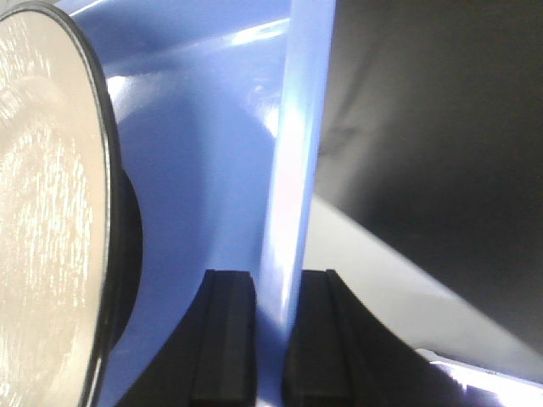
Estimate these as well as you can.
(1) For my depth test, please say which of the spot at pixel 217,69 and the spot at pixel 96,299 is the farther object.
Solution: The spot at pixel 217,69
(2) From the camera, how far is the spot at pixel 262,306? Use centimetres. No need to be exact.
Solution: 9 centimeters
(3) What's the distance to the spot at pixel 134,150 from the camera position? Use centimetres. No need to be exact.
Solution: 21 centimeters
